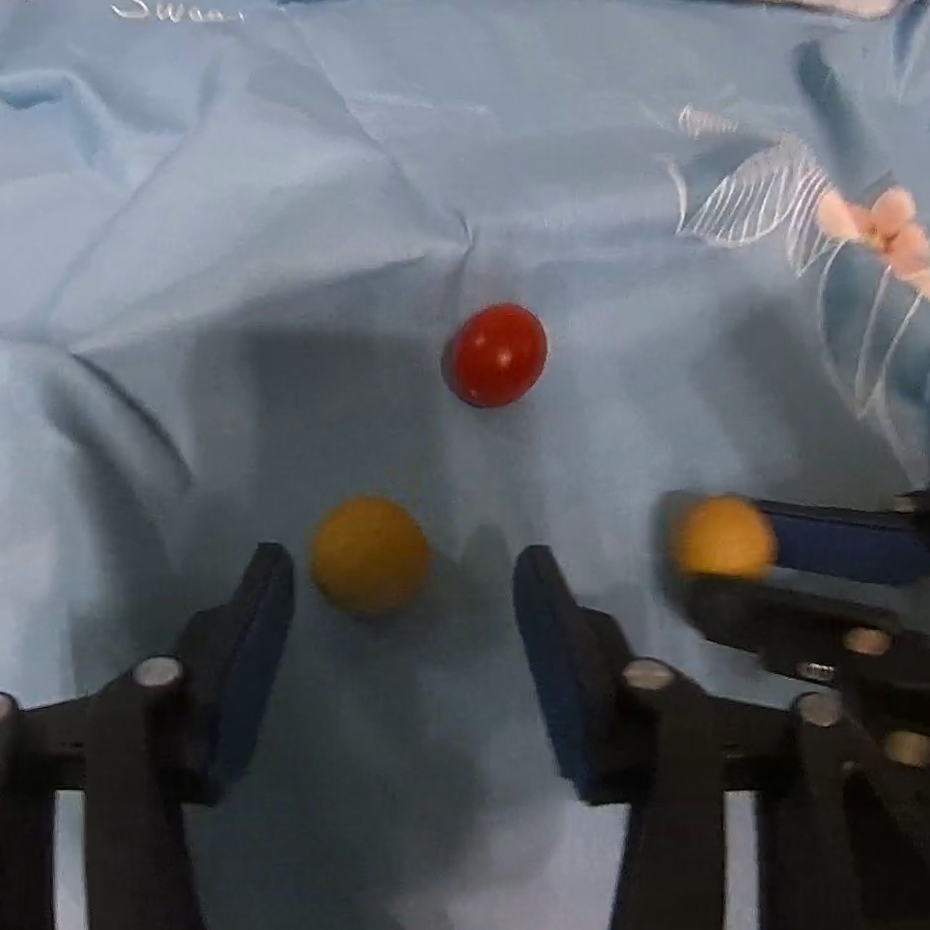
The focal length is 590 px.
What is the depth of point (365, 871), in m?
0.099
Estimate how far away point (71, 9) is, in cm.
23.6
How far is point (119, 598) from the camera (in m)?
0.101
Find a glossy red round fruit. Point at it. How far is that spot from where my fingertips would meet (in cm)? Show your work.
Where the fingertips would meet: pixel (413, 565), depth ~ 13.1 cm
Glossy red round fruit: pixel (497, 352), depth ~ 15.0 cm
Forward = object depth - fingertip depth = 15.0 - 13.1 = 1.9 cm
Right of the fingertips ~ 2.2 cm
Down from the fingertips ~ -5.0 cm
Distance = sqrt(forward**2 + right**2 + down**2) = sqrt(1.9**2 + 2.2**2 + (-5.0)**2) = 5.8 cm
